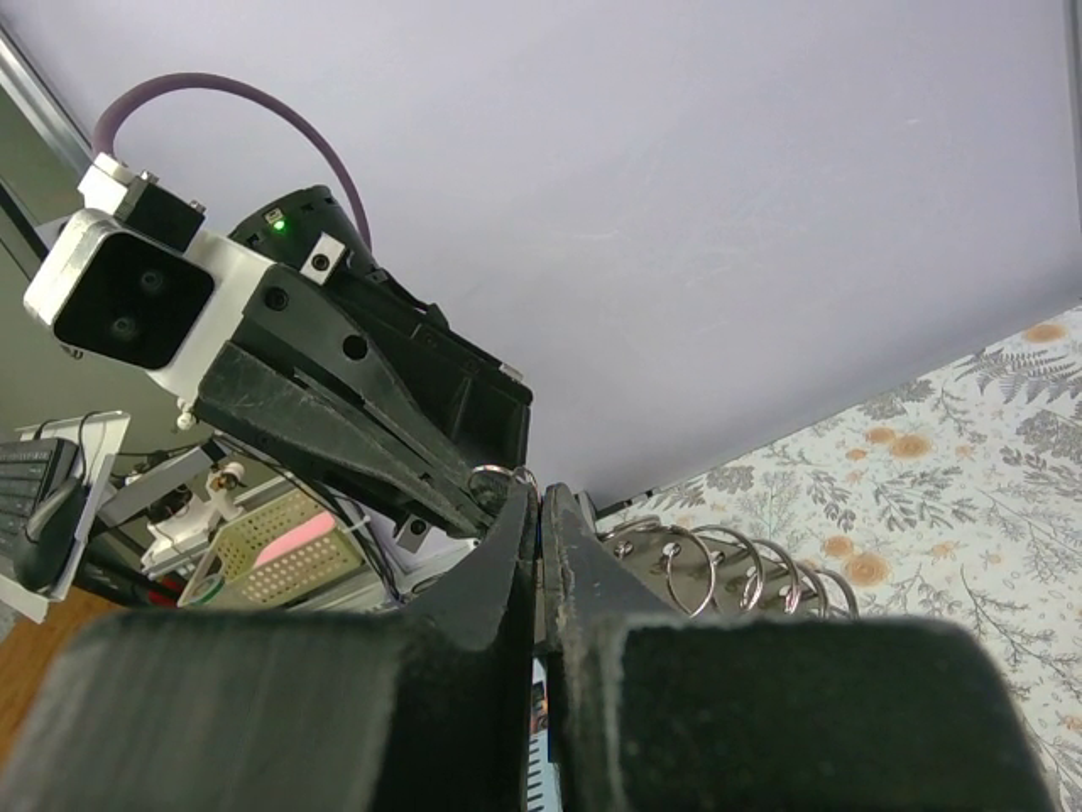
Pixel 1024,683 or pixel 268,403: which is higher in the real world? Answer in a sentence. Pixel 268,403 is higher.
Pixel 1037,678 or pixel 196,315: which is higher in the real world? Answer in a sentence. It's pixel 196,315.
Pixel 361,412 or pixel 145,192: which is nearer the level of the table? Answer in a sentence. It's pixel 361,412.
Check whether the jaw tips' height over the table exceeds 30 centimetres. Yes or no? yes
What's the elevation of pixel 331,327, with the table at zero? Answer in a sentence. It's 46.0 centimetres up.
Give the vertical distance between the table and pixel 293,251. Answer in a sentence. Its height is 48.0 centimetres.
